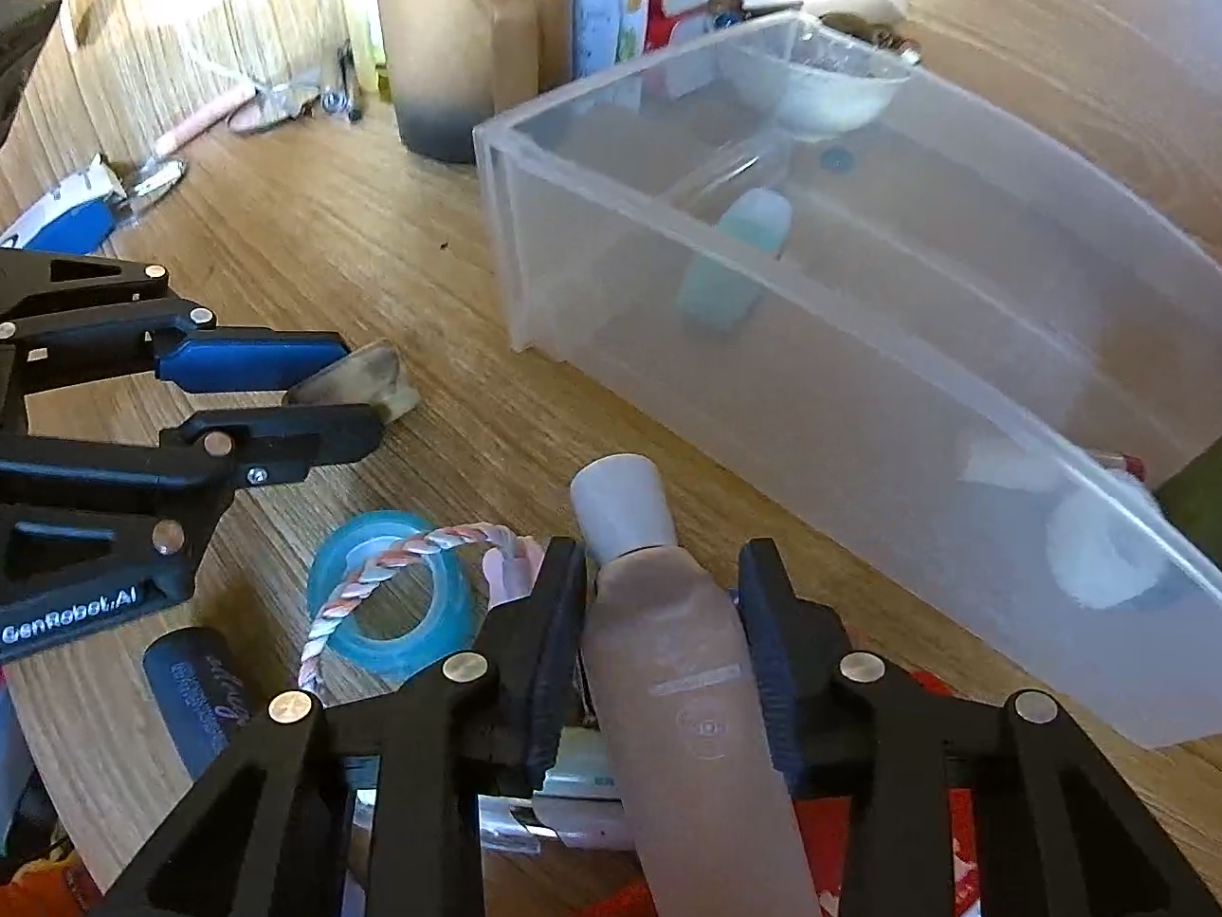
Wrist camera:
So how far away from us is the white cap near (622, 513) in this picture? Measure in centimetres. 12.2 cm, roughly.
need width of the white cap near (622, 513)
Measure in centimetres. Around 1.9 cm, I'd say.
